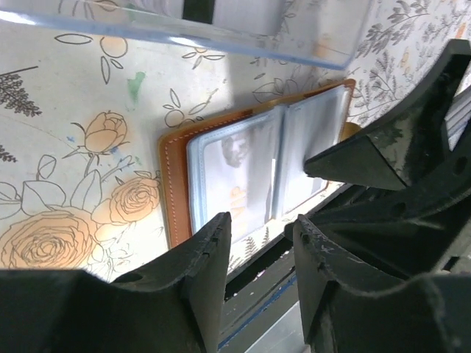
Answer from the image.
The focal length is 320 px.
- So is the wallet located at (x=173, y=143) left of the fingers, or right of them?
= left
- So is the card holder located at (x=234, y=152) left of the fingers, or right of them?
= left
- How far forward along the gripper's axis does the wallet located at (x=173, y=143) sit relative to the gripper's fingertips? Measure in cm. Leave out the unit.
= 3.0
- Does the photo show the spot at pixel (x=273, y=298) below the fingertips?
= yes
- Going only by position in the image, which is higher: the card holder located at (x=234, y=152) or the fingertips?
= the card holder located at (x=234, y=152)
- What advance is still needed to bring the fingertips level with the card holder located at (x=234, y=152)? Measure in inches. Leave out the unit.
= 1.7
